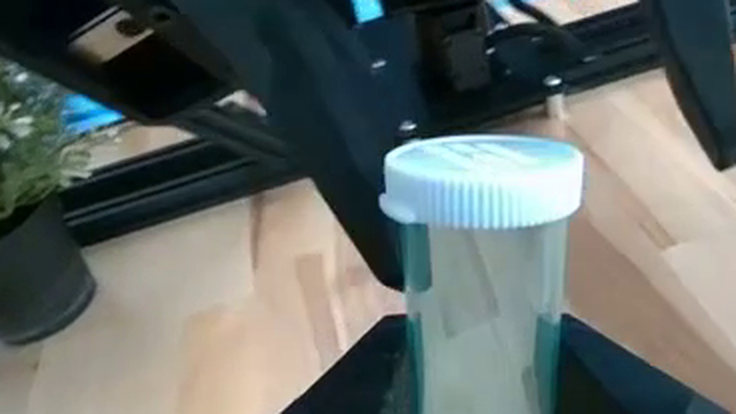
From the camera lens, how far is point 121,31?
0.455ft

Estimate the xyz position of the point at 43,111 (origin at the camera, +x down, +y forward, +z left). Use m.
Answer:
(-0.049, 0.348, 0.166)

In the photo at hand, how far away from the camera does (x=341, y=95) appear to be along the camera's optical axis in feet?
0.399

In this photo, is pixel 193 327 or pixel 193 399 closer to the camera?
pixel 193 399

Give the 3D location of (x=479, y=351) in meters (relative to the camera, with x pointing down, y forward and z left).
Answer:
(0.020, 0.087, -0.015)

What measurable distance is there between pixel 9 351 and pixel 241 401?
6.88 inches

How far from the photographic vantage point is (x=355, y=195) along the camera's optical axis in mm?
124

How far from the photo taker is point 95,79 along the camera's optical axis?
143 millimetres

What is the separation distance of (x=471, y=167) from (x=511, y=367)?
2.8 cm

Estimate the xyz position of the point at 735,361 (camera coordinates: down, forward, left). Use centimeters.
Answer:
(6.9, 27.4, -16.5)

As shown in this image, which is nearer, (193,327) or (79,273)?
(193,327)

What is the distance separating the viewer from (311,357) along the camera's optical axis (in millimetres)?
344

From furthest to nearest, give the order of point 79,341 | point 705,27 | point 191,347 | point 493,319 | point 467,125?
point 467,125 → point 79,341 → point 191,347 → point 705,27 → point 493,319

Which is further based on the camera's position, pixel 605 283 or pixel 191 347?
pixel 191 347

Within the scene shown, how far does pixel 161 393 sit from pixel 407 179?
1.013 feet

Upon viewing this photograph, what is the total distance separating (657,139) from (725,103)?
1.027 ft

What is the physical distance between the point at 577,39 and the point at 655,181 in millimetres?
168

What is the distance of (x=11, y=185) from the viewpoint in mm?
331

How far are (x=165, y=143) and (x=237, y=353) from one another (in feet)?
0.809

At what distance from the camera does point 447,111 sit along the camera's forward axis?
0.461 metres

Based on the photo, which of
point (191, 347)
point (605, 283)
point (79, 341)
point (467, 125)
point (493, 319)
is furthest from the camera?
point (467, 125)

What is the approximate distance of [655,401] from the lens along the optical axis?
70 mm

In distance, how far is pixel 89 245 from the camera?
0.482m
